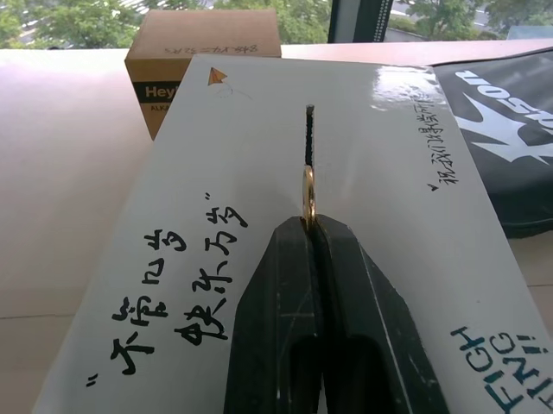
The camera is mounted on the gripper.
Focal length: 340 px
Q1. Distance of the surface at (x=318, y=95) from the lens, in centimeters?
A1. 15.1

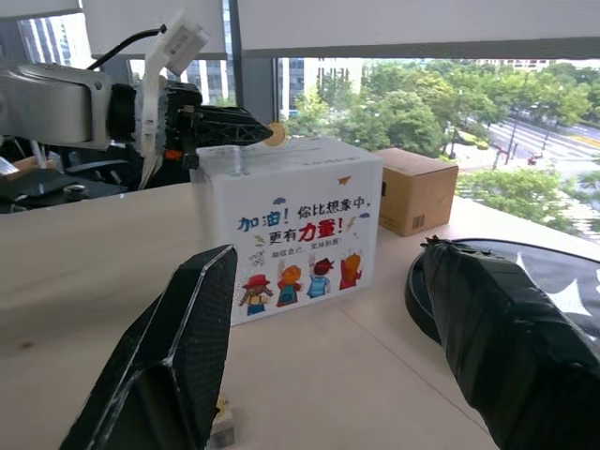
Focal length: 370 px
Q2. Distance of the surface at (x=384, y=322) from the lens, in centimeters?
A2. 36.0

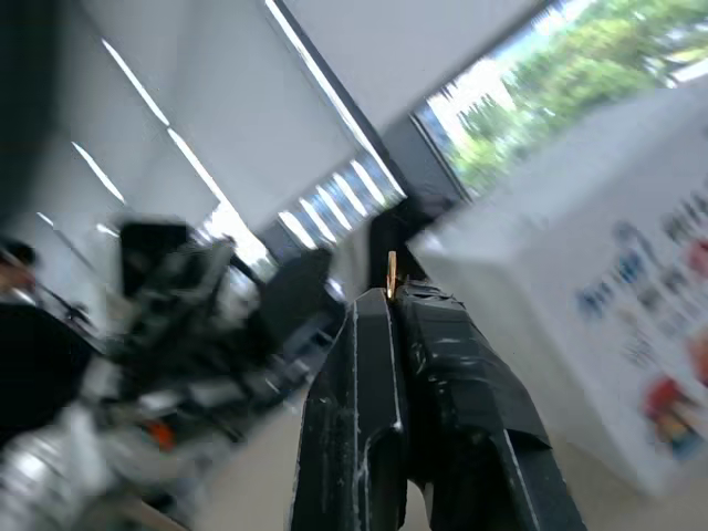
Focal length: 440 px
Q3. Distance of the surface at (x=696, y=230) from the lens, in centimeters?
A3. 19.5

